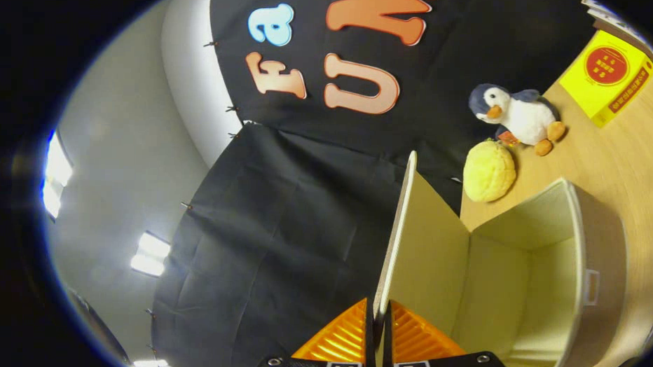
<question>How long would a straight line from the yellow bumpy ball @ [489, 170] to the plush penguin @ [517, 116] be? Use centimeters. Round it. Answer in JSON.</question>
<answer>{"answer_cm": 17}</answer>
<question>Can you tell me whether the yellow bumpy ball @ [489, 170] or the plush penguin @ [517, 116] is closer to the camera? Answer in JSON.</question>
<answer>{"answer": "plush penguin"}</answer>
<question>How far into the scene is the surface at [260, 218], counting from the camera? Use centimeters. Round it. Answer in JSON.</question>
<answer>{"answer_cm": 102}</answer>
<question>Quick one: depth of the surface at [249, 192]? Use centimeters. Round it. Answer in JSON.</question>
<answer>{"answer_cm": 110}</answer>
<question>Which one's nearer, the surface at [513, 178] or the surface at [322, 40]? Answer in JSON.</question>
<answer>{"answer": "surface at [513, 178]"}</answer>
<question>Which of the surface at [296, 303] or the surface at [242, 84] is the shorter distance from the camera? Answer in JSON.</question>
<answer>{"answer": "surface at [296, 303]"}</answer>
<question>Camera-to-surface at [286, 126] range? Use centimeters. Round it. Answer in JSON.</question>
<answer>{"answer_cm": 124}</answer>
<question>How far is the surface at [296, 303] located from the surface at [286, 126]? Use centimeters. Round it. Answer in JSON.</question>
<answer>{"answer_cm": 101}</answer>
